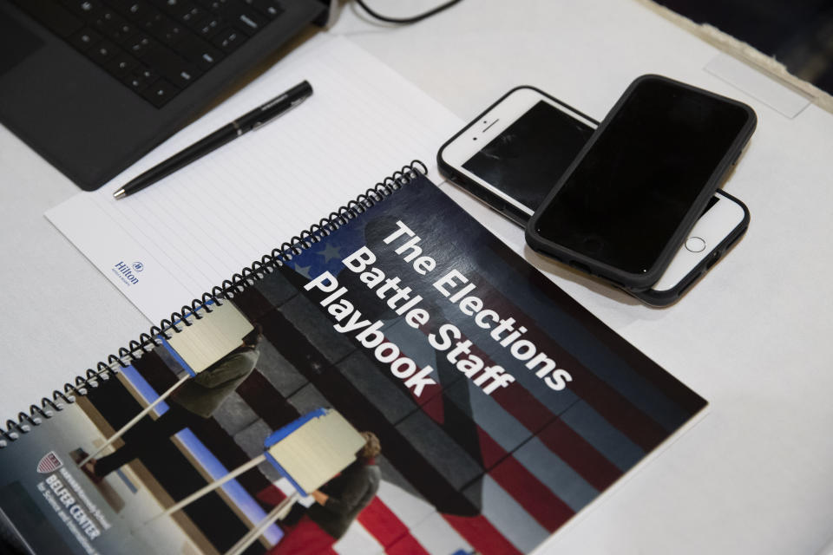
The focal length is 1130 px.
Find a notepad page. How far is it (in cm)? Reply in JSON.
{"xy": [258, 175], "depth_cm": 64.3}
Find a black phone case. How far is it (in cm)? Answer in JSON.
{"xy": [681, 229], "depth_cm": 57.1}
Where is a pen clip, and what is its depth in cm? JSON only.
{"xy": [275, 115], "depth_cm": 66.4}
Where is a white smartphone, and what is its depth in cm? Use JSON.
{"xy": [539, 162], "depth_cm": 61.7}
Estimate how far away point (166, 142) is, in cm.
65.5
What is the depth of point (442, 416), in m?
0.56
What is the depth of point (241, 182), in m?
0.64
